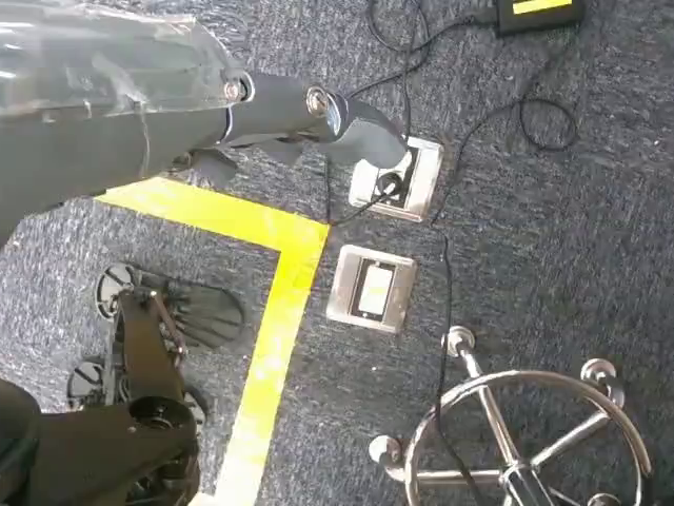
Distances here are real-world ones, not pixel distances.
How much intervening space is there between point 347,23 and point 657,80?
17.26 inches

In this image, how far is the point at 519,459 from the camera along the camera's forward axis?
24.99 inches

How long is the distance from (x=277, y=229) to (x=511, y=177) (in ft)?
1.148

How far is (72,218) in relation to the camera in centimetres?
70.6

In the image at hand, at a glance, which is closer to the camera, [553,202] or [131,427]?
[131,427]

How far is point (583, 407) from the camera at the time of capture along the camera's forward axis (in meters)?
0.735

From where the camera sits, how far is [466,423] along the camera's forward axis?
0.738 meters

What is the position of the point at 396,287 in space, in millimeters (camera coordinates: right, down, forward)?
(88, 52, 708)

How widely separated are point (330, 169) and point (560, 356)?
44.5 centimetres

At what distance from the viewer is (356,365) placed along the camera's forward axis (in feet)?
2.376

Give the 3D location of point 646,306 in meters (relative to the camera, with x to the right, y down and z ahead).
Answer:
(0.447, 0.078, 0.707)

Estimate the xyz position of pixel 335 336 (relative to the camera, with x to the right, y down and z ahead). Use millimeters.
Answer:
(-4, 131, 719)

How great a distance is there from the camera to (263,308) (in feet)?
2.347

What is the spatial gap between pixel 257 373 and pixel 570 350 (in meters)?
0.477

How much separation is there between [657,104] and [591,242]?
20.8 centimetres

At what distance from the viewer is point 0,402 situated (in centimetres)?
22.3

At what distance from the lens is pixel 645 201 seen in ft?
2.270

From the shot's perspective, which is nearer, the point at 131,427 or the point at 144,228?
the point at 131,427

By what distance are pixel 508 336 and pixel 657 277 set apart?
22.5 cm

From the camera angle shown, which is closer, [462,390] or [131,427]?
[131,427]

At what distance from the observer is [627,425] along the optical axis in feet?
2.020
